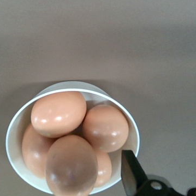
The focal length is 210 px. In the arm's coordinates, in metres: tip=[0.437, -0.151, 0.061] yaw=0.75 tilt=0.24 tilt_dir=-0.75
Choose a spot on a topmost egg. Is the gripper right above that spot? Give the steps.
Topmost egg: pixel (71, 167)
Spot straight below the gripper: (61, 154)
Error right in the image ≈ 0.007 m
Error up in the image ≈ -0.005 m
Image right, in the arm's axes = (cos(yaw), sin(yaw)) = (cos(0.75), sin(0.75)) = (0.732, 0.682)
Image up, in the arm's axes = (-sin(yaw), cos(yaw)) = (-0.682, 0.732)
Move = error right * image right + error up * image up = 0.007 * (0.732, 0.682) + (-0.005) * (-0.682, 0.732) = (0.009, 0.001) m
New position = tip + move = (0.437, -0.151) + (0.009, 0.001) = (0.446, -0.150) m
Distance to move = sqrt(0.009^2 + 0.001^2) = 0.009 m
Lined up (within 0.02 m)? 0.009 < 0.02, so yes
